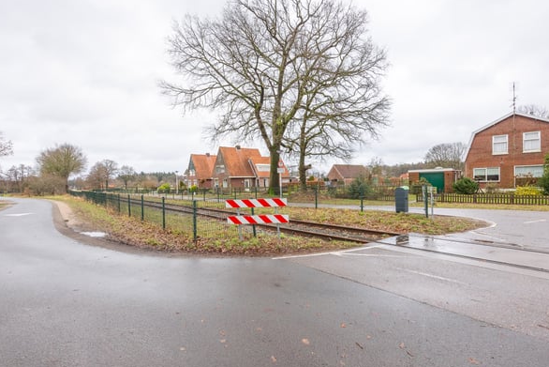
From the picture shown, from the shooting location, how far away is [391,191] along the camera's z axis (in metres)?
24.0

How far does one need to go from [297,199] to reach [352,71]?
433 inches

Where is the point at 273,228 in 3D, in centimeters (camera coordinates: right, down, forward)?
(-6, 170, 1156)

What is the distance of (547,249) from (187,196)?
112 feet

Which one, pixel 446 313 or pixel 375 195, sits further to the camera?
pixel 375 195

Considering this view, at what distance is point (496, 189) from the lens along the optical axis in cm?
2772

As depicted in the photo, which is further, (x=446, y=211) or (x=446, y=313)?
(x=446, y=211)

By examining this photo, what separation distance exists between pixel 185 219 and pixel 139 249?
229cm

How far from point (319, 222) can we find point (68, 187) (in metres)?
67.5

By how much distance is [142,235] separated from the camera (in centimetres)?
1013

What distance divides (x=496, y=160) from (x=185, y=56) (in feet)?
99.8

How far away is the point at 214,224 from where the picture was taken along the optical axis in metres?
11.3

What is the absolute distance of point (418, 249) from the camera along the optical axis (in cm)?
740

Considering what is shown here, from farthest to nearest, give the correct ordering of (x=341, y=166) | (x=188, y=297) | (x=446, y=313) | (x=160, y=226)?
(x=341, y=166), (x=160, y=226), (x=188, y=297), (x=446, y=313)

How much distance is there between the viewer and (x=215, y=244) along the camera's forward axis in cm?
824

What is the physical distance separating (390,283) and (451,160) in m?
65.5

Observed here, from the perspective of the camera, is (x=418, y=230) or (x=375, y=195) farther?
(x=375, y=195)

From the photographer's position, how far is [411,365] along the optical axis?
106 inches

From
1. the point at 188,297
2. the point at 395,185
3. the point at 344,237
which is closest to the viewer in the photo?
the point at 188,297

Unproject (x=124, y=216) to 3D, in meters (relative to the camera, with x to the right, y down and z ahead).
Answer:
(-7.51, 1.65, 15.57)

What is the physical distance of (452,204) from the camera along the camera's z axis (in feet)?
63.3

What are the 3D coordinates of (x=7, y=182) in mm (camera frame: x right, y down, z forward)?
(-63359, -133, 74988)

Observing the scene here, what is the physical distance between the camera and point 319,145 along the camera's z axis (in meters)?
26.7
